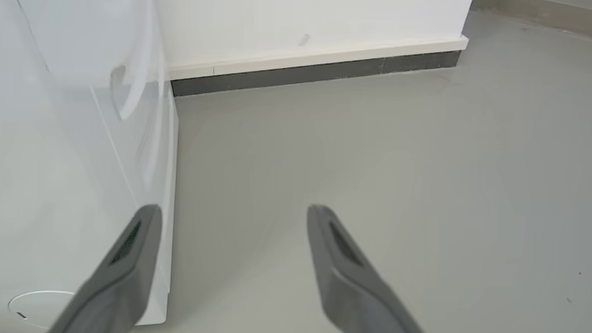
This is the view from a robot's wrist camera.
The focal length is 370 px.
- distance to the spot at pixel (294, 155) minus distance to the spot at pixel (163, 310): 32 cm
- measured distance the spot at pixel (553, 268) to the spot at pixel (480, 244): 10 cm
- farther from viewpoint the spot at pixel (553, 268) vs the spot at pixel (407, 199): the spot at pixel (407, 199)
- distance from the spot at pixel (327, 271) to the spot at pixel (326, 114): 77 cm
